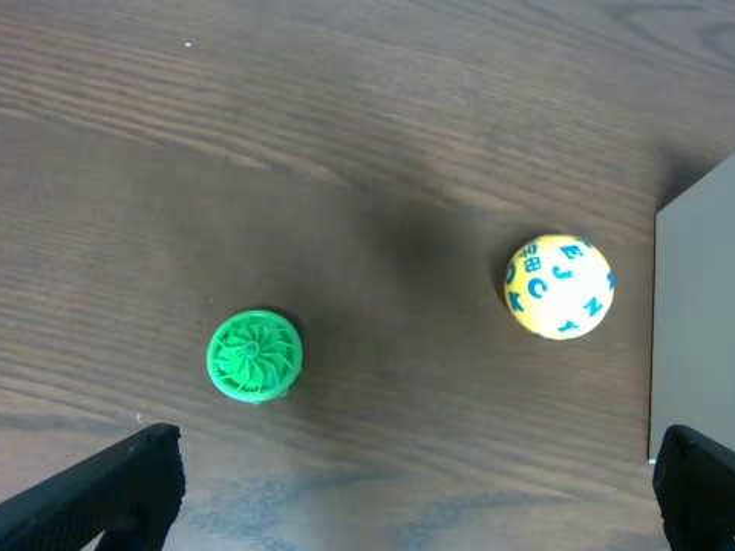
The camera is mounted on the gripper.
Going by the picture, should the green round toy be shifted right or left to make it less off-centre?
Right.

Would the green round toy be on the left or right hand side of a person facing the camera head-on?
Right.

